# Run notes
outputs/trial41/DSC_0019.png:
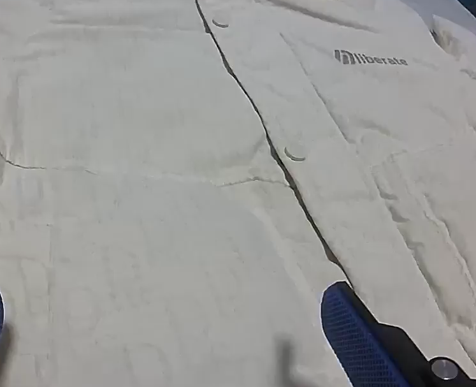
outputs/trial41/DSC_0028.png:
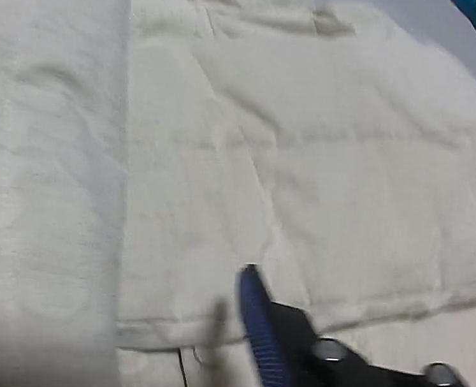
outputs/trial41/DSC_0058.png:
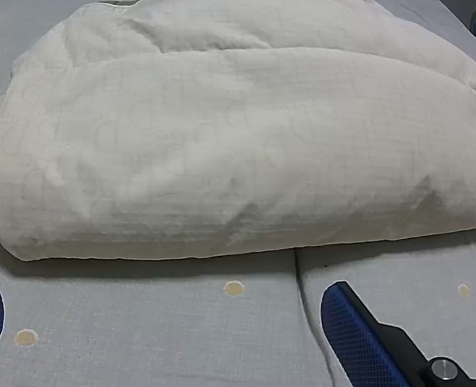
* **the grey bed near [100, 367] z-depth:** 17.9 cm
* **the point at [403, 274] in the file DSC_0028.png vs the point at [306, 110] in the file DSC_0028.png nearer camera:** the point at [403, 274] in the file DSC_0028.png
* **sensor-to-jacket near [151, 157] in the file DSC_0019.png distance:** 21.7 cm
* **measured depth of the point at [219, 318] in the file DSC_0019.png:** 15.7 cm
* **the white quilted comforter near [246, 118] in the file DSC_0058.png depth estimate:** 21.6 cm
